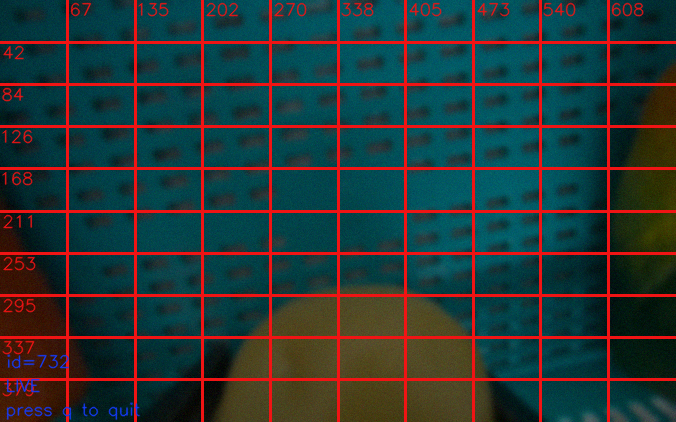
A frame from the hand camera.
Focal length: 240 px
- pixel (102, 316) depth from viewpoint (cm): 9.2
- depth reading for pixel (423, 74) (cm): 8.6
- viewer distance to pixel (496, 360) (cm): 10.8
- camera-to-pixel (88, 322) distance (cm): 9.2
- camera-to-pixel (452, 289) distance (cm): 10.1
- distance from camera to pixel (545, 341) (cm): 10.9
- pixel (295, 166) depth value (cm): 8.9
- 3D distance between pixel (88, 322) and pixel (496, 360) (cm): 17.2
